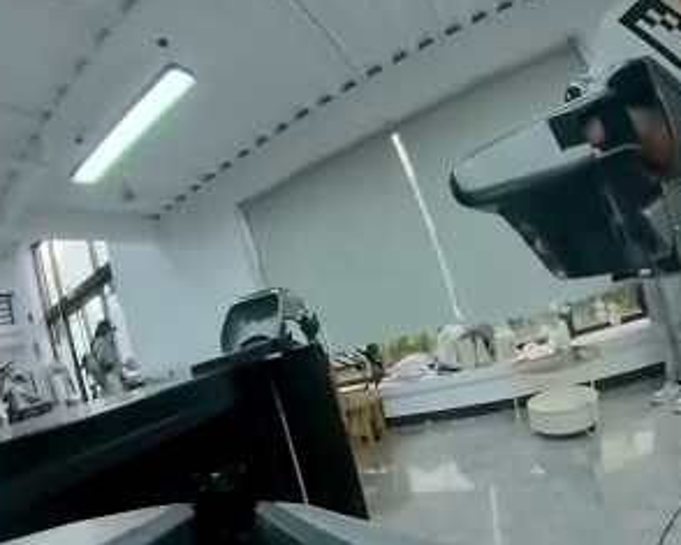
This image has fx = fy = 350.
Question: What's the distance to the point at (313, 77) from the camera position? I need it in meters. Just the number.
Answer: 2.814

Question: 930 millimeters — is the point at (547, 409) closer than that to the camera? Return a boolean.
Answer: false

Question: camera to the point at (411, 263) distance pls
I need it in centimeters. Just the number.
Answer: 339.3

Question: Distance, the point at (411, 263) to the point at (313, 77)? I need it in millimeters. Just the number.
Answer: 1807

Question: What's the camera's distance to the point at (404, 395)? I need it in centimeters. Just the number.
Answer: 302.7

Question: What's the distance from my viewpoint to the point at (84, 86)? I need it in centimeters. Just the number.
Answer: 165.6

